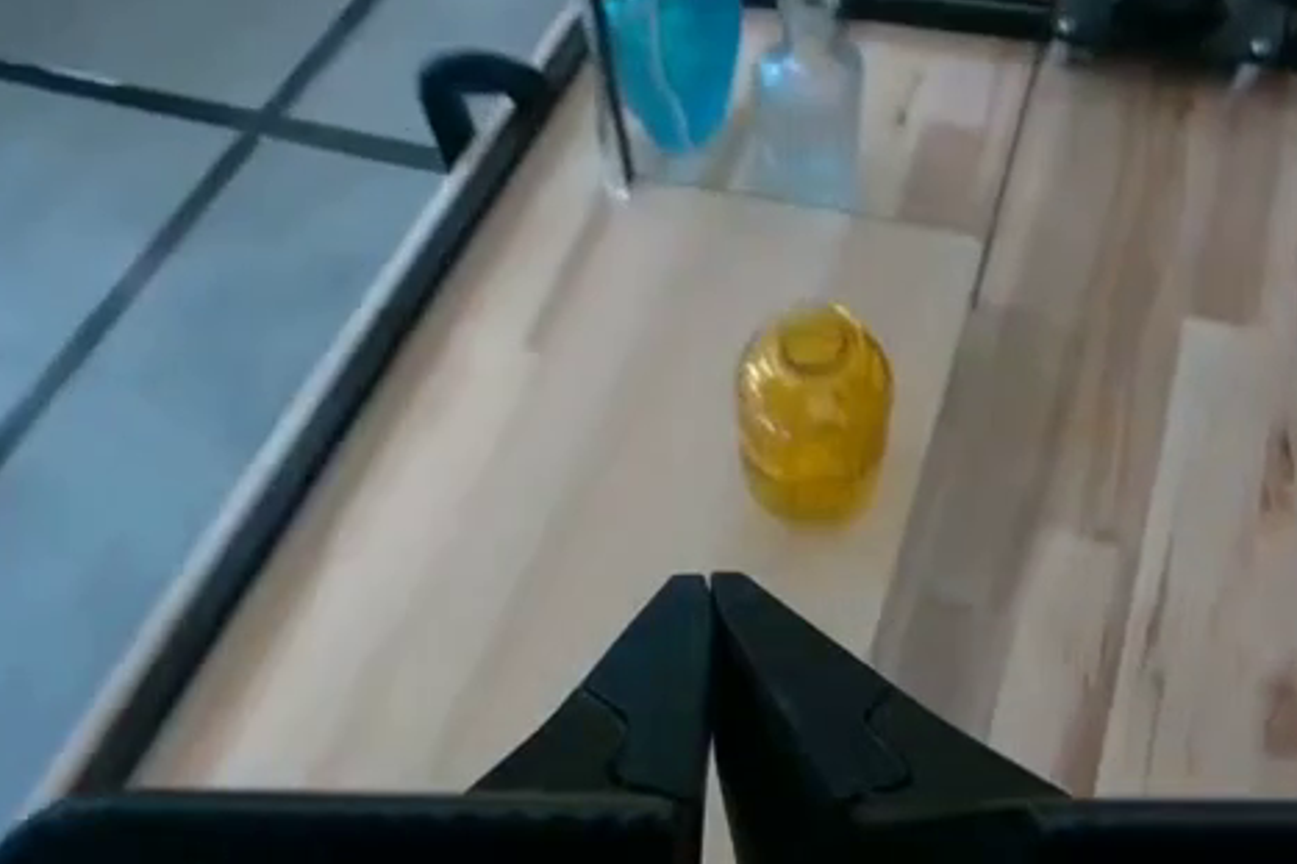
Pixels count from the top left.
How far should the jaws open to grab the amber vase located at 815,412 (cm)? 6 cm, roughly.
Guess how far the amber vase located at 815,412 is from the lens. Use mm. I'd say 338 mm.
